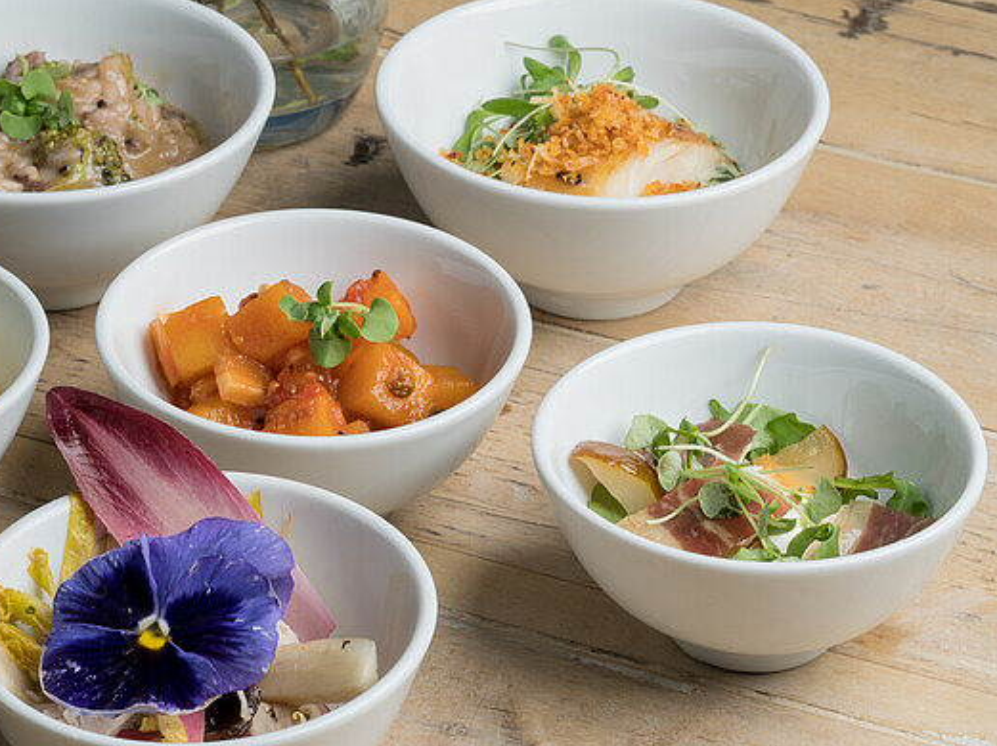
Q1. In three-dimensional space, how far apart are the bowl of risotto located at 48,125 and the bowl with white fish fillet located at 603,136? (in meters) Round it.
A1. 0.16 m

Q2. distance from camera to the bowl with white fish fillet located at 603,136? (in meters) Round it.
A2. 0.95 m

